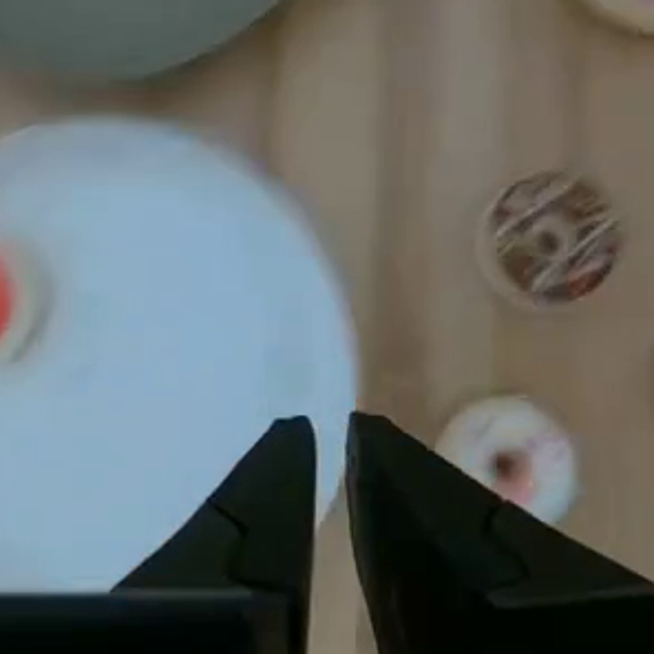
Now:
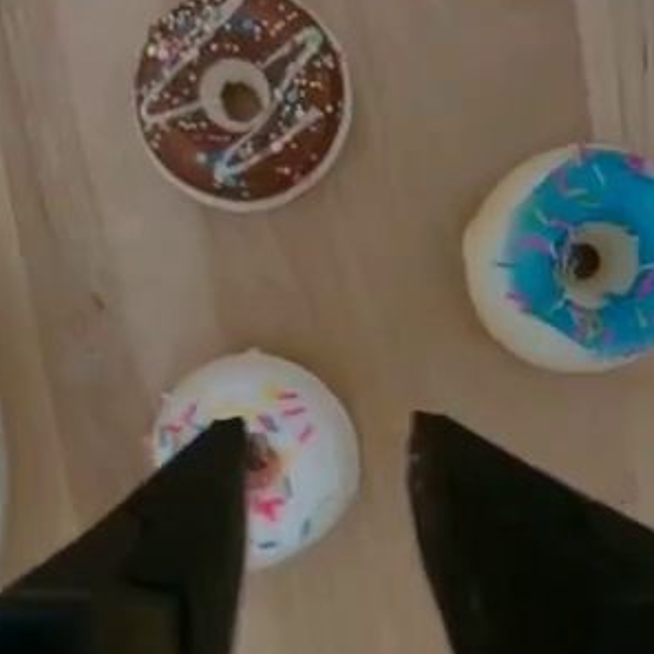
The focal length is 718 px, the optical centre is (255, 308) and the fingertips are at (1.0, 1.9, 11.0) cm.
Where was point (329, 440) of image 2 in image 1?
[568, 461]
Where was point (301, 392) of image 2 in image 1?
[553, 428]
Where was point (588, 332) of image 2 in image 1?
out of view
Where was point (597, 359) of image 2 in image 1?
out of view
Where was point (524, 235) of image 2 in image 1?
out of view
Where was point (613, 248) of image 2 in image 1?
out of view
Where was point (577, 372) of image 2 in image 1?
out of view
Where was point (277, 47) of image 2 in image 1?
[587, 217]
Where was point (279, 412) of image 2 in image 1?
[539, 437]
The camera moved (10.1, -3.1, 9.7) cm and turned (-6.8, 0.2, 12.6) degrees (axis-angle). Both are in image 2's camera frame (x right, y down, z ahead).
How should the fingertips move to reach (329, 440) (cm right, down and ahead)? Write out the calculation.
In image 1: (568, 461)
Lens distortion: small
Without the rotation = (568, 461) rotated by (6.8, -0.2, -12.6) degrees = (577, 304)
Shift in x = 577 − 329 = 248 px
Pixels from centre = 577 − 255 = 322 px
Depth = (focal length × move right − pixels from centre × move ahead) / shift = (718 × 10.1 − 322 × 9.7) / 248 = (7251.8 − 3123.4) / 248 = 4128.4 / 248 = 16.6 cm
Right of the camera = (x − centre x) × depth / focal length = (329 − 255) × 16.6 / 718 = 1.7 cm
Down from the camera = (y − centre y) × depth / focal length = (440 − 308) × 16.6 / 718 = 3.1 cm
Offset = (right, down, depth) − fingertips = (1.7, 3.1, 16.6) − (1.0, 1.9, 11.0) = (0.7, 1.2, 5.6) cm
Between the fingers? no
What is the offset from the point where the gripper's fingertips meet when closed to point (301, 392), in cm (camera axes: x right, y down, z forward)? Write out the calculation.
In image 1: (553, 428)
Lens distortion: small
Without the rotation = (553, 428) rotated by (6.8, -0.2, -12.6) degrees = (557, 276)
Shift in x = 557 − 301 = 256 px
Pixels from centre = 557 − 255 = 302 px
Depth = (focal length × move right − pixels from centre × move ahead) / shift = (718 × 10.1 − 302 × 9.7) / 256 = (7251.8 − 2929.4) / 256 = 4322.4 / 256 = 16.9 cm
Right of the camera = (x − centre x) × depth / focal length = (301 − 255) × 16.9 / 718 = 1.1 cm
Down from the camera = (y − centre y) × depth / focal length = (392 − 308) × 16.9 / 718 = 2.0 cm
Offset = (right, down, depth) − fingertips = (1.1, 2.0, 16.9) − (1.0, 1.9, 11.0) = (0.1, 0.1, 5.9) cm
Between the fingers? no
